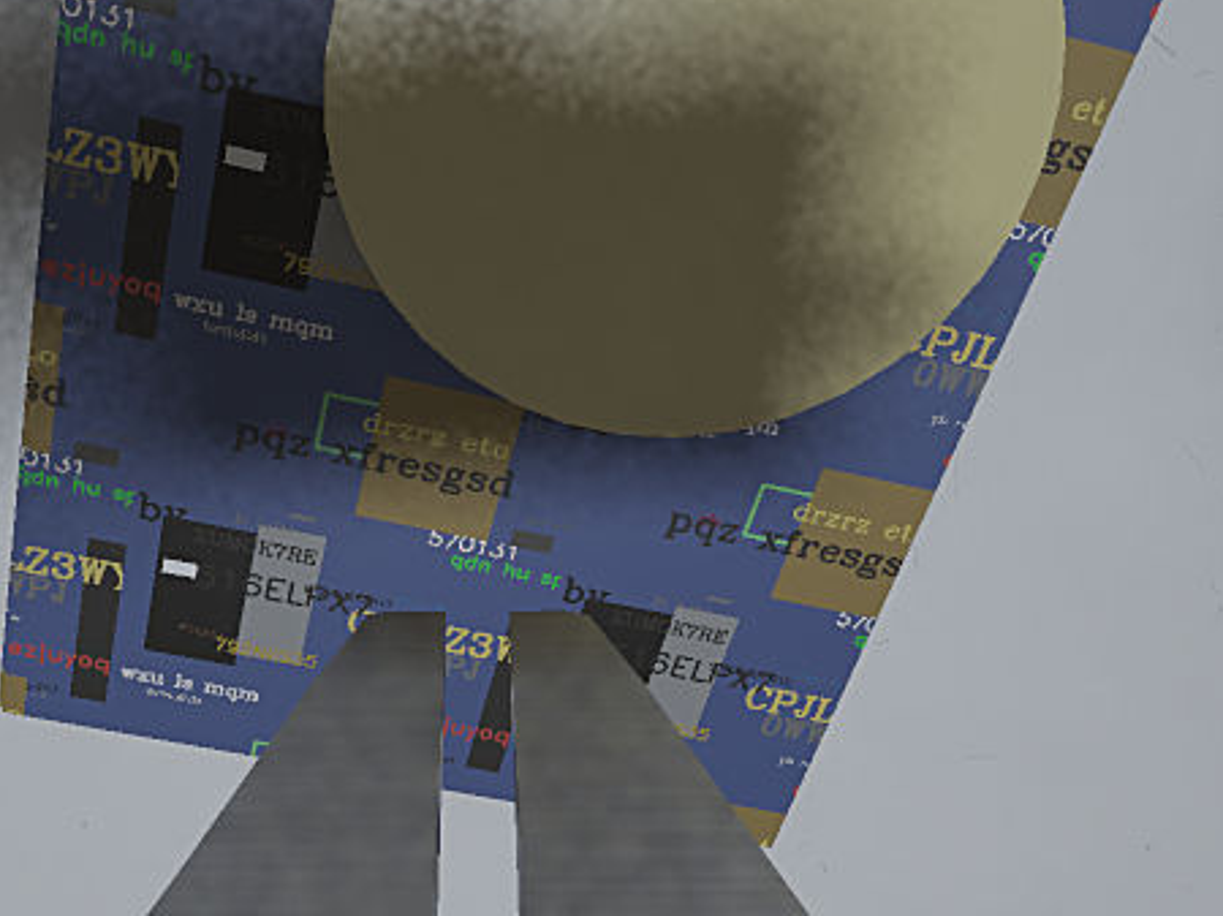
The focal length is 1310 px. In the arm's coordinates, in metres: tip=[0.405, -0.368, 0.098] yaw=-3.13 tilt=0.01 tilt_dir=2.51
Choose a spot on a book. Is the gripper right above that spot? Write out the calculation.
Book: at (381, 468)
Going straight down, the gripper lands at: (475, 386)
Error right in the picture ~ -0.014 m
Error up in the picture ~ -0.013 m
Picture right, in the arm's axes = (cos(yaw), sin(yaw)) = (cos(-3.13), sin(-3.13)) = (-1.000, -0.012)
Picture up, in the arm's axes = (-sin(yaw), cos(yaw)) = (0.012, -1.000)
Move = error right * picture right + error up * picture up = -0.014 * (-1.000, -0.012) + (-0.013) * (0.012, -1.000) = (0.014, 0.013) m
Target = tip + move = (0.405, -0.368) + (0.014, 0.013) = (0.419, -0.355) m
Distance to move = sqrt(0.014**2 + 0.013**2) = 0.019 m
Lined up (within 0.02 m)? 0.019 < 0.02, so yes
